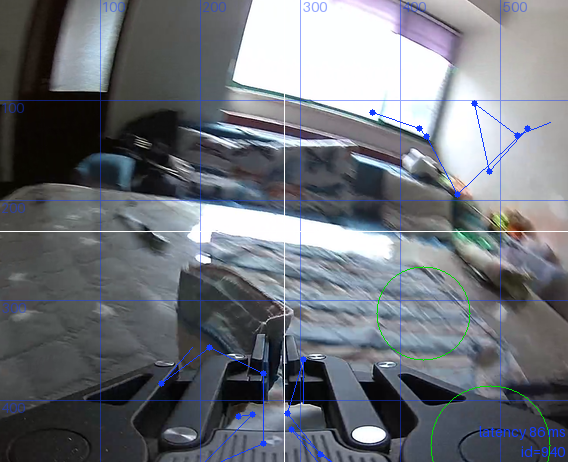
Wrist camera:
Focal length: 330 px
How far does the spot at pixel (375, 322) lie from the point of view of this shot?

roughly 0.37 m

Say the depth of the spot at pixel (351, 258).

roughly 0.53 m

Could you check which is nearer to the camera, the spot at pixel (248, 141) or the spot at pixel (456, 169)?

the spot at pixel (248, 141)

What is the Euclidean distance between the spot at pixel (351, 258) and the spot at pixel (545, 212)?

roughly 2.03 m

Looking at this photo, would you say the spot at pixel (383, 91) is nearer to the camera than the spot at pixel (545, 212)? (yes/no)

no

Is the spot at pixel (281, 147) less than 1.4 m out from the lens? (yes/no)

no

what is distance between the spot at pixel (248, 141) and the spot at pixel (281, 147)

roughly 0.21 m

